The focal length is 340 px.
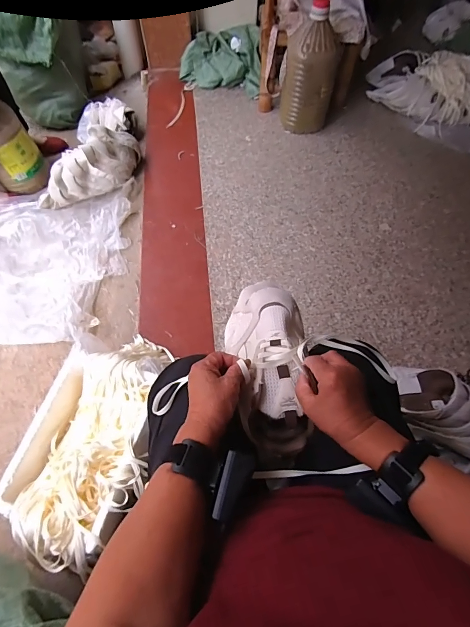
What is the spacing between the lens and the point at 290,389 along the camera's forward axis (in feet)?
1.503

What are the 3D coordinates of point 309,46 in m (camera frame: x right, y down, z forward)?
(0.261, -0.937, 1.211)

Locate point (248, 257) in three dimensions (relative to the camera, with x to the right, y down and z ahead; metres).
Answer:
(0.045, -0.182, 1.125)

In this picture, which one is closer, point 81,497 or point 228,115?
point 81,497

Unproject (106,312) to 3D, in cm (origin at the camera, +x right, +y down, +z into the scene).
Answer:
(-39.3, -0.4, 105.5)

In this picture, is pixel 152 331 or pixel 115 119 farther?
pixel 115 119

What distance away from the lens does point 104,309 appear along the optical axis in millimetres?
1062

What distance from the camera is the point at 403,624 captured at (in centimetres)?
22.1

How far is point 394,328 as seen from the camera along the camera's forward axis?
3.261ft

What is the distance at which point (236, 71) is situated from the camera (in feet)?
5.039

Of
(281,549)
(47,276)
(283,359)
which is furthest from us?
(47,276)

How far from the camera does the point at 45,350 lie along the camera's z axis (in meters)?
1.023

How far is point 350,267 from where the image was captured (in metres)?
1.108

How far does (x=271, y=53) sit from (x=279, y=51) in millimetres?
76

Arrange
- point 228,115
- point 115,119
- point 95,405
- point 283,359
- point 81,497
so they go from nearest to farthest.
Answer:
point 283,359 → point 81,497 → point 95,405 → point 115,119 → point 228,115

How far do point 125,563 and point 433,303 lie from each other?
1.039 m

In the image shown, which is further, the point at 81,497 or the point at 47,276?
the point at 47,276

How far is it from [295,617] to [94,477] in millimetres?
547

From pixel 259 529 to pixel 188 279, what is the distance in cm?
83.1

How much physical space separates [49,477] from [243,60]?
1775 mm

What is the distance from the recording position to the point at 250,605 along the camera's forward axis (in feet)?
0.829

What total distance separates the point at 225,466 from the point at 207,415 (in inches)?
2.26

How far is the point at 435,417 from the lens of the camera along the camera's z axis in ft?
2.539
